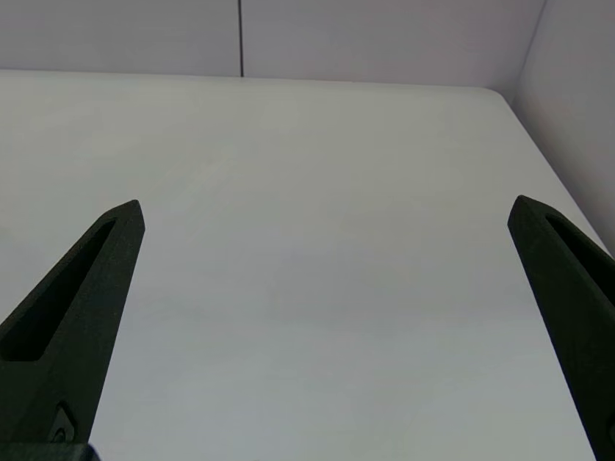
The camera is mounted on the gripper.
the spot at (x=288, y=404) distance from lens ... 0.27 m
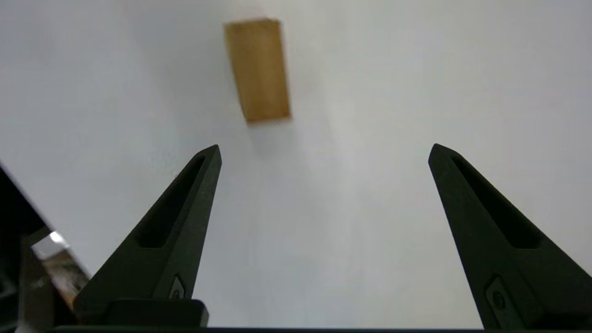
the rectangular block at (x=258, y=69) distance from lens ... 0.19 m
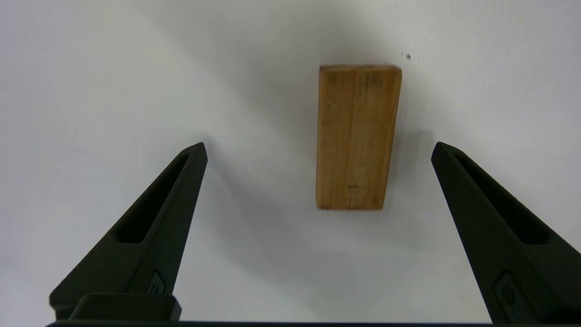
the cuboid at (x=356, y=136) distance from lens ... 0.12 m
